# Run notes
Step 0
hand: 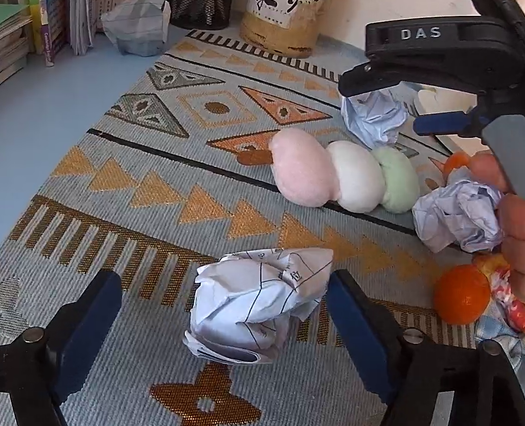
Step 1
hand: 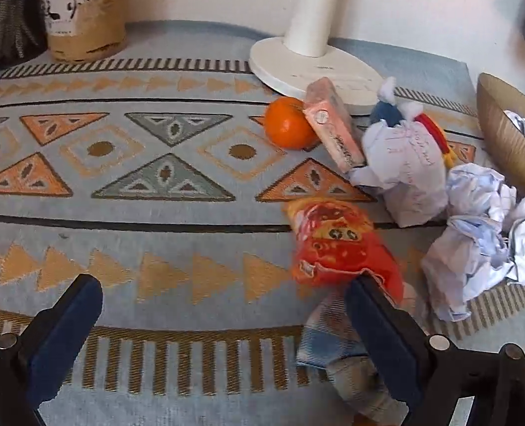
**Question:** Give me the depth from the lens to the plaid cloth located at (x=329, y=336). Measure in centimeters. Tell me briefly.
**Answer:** It's 12.8 centimetres away.

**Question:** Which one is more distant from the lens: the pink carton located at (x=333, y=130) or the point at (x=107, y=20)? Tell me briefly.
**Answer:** The farther one is the point at (x=107, y=20).

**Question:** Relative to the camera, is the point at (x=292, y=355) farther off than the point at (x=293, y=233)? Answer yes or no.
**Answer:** no

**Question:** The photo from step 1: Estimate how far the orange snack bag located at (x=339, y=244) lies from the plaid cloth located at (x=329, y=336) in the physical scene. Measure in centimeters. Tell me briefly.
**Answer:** Estimated: 4.4 centimetres.

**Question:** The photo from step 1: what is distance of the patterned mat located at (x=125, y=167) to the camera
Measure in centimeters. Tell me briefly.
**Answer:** Somewhere near 18.0 centimetres.

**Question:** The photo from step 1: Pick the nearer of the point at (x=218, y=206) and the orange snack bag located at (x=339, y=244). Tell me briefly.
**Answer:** The orange snack bag located at (x=339, y=244), it seems.

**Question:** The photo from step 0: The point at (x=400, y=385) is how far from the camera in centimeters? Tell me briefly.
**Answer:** About 6.2 centimetres.

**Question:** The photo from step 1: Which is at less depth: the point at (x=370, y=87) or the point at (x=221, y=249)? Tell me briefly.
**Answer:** The point at (x=221, y=249) is the nearer one.

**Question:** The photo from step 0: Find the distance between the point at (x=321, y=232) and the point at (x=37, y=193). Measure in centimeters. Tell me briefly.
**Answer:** I get 16.1 centimetres.

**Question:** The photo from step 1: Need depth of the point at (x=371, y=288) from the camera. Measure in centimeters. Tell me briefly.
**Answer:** Roughly 10.2 centimetres.

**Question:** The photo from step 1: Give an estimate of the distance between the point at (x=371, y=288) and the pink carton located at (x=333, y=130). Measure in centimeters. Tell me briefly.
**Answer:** Roughly 11.9 centimetres.

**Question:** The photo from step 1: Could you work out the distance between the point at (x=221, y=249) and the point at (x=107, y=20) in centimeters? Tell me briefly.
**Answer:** Estimated: 26.6 centimetres.

